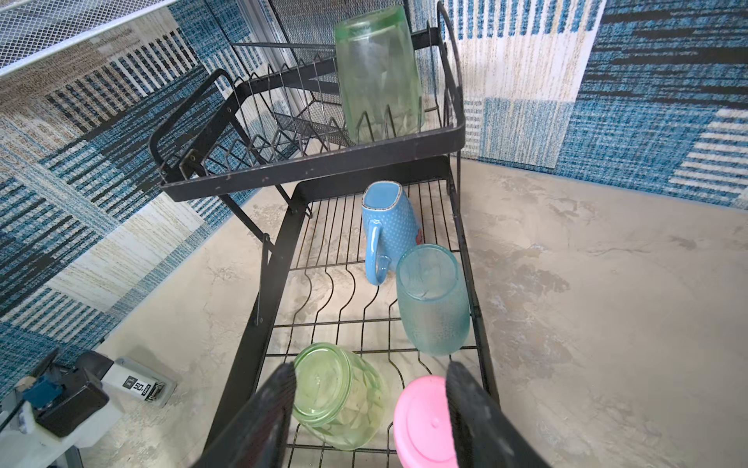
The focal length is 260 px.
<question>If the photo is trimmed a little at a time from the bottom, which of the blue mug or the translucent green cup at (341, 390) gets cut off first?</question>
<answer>The translucent green cup.</answer>
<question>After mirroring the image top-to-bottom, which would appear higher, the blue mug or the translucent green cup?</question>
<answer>The translucent green cup.</answer>
